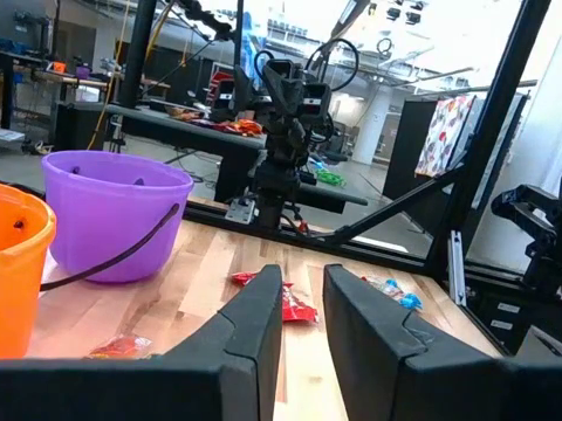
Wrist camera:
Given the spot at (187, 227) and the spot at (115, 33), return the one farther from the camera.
It's the spot at (115, 33).
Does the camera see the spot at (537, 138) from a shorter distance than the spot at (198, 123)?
No.
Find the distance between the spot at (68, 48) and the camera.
Estimated at 4.373 metres.
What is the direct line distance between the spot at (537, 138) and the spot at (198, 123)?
Best guess: 3.649 metres.
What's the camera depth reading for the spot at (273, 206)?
0.761 metres, roughly.
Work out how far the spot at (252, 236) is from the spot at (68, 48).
Close to 4.794 metres.
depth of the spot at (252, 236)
About 0.753 metres from the camera.
